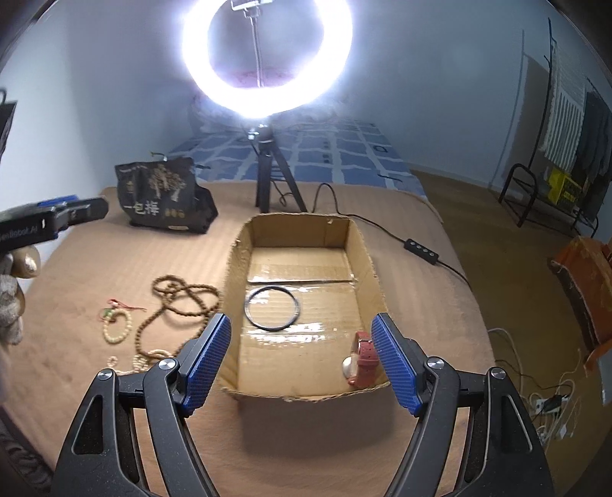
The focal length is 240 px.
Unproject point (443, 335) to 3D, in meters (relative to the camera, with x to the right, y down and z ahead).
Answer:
(0.200, 0.114, 0.274)

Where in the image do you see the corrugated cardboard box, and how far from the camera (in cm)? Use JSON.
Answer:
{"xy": [357, 249], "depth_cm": 33.6}

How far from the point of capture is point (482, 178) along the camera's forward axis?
1.435 m

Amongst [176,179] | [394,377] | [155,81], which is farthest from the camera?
[155,81]

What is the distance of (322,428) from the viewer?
0.197m

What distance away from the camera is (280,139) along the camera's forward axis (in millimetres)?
899

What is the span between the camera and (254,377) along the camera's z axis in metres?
0.233

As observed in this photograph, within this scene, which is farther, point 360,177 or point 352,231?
point 360,177

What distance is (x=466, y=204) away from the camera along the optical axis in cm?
124.3

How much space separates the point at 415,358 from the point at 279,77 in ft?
1.143

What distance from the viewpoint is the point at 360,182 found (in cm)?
61.1

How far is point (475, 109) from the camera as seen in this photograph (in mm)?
1089

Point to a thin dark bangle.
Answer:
[272,308]

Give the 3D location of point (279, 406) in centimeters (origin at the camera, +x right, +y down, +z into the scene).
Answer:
(-2.3, 16.3, 21.5)

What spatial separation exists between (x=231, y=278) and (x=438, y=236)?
0.417m

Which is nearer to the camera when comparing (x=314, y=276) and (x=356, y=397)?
(x=356, y=397)

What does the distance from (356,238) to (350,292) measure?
0.265 feet

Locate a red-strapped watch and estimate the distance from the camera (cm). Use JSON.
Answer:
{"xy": [362, 360], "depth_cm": 19.5}

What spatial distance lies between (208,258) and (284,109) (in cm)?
26.6

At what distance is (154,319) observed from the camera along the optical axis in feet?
0.926
